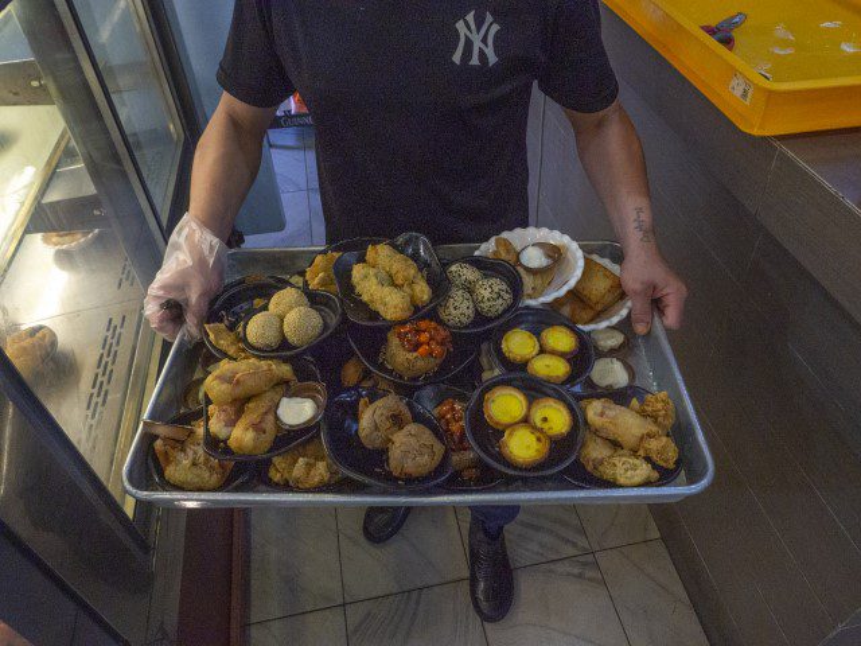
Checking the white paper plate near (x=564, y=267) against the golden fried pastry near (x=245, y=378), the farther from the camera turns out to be the white paper plate.
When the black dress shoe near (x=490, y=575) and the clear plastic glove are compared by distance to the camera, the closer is the clear plastic glove.
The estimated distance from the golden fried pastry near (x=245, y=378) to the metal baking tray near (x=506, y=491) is 31.3 cm.
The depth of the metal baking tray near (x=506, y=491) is 82.5 cm.
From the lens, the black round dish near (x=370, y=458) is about 85.8 cm away.
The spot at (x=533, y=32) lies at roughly 95.6 cm from the camera.
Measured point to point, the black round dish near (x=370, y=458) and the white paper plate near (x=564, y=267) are 39.0 cm apart.
